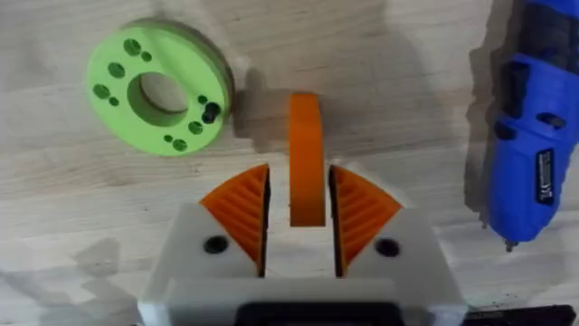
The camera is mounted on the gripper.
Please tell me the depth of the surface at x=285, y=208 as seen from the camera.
29.3 centimetres
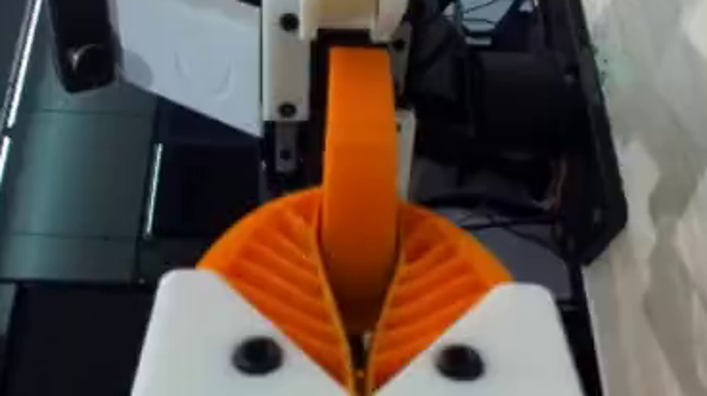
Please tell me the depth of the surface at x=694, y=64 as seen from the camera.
32.2 centimetres
